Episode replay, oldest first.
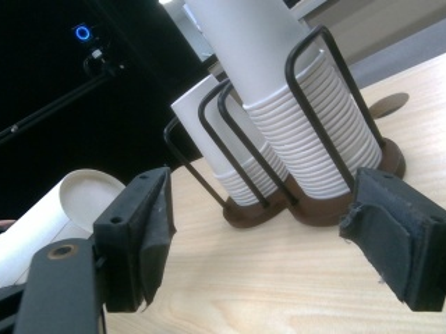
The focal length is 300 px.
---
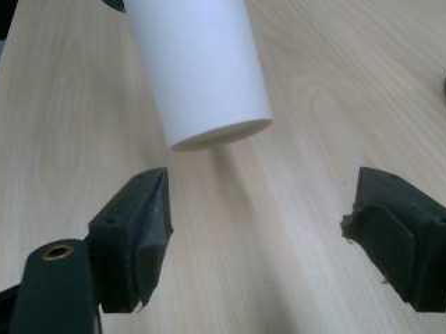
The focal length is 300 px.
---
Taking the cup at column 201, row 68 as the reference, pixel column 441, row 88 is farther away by 10.6 cm.
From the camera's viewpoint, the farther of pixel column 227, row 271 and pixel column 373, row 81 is pixel column 373, row 81.
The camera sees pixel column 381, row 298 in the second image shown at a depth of 14.5 cm.
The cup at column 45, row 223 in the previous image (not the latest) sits 19.8 cm from the camera.
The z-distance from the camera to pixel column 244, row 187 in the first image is 31.6 cm.
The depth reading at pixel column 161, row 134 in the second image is 21.8 cm.
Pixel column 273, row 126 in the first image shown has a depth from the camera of 22.7 cm.
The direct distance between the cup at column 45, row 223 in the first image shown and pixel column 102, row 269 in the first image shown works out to 15.7 cm.
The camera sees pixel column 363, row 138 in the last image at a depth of 20.6 cm.
